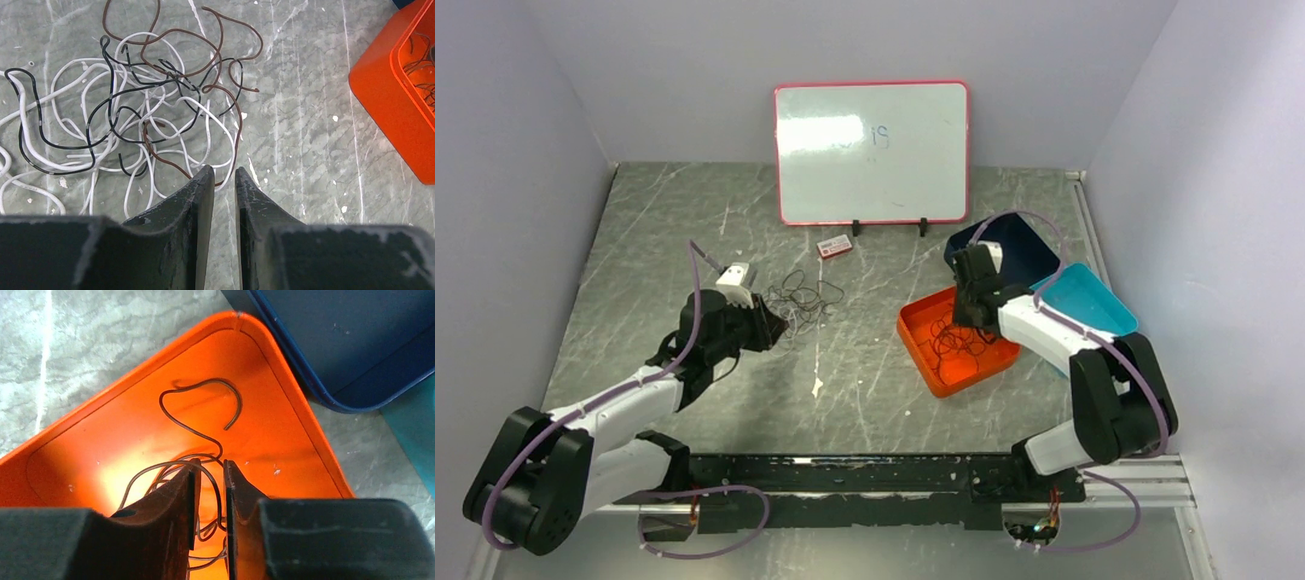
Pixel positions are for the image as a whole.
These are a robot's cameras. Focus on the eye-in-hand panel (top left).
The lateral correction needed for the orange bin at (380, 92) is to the right.
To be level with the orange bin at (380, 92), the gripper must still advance 0.142m.
